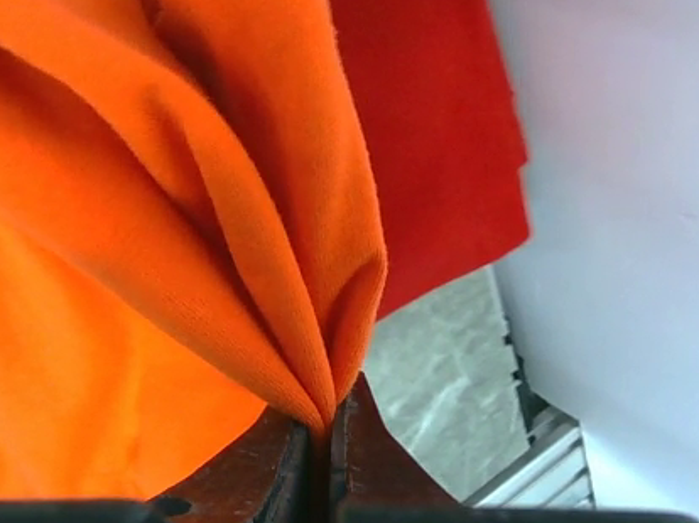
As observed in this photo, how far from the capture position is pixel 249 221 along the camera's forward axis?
116mm

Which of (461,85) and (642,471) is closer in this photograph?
(461,85)

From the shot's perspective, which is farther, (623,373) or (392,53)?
(623,373)

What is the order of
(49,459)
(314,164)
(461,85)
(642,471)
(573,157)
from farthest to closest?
(642,471)
(573,157)
(461,85)
(49,459)
(314,164)

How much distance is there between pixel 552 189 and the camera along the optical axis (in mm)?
341

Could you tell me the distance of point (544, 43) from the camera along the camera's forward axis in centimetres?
29.8

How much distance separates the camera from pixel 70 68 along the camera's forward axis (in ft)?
0.39

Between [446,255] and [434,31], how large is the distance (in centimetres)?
9.8

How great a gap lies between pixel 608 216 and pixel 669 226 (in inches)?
1.30

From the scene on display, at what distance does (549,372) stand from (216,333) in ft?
1.18

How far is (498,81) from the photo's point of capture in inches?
12.08

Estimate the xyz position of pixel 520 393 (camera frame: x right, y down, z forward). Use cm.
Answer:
(10.9, 8.4, 41.4)

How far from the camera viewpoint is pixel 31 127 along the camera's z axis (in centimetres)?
12.8

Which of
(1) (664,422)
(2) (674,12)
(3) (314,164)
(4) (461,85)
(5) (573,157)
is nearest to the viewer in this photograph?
(3) (314,164)

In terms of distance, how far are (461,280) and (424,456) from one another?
0.10 m

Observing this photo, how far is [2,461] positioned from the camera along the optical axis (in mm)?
185

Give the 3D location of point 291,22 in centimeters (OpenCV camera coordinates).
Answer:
(-1.0, -4.1, 11.6)

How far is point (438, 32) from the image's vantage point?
0.918ft

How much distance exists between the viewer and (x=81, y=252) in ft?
0.39

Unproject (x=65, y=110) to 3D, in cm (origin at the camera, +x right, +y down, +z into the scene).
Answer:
(-5.5, -2.9, 13.0)

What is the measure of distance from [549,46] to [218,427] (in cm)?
22.9

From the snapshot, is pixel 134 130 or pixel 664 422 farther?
pixel 664 422
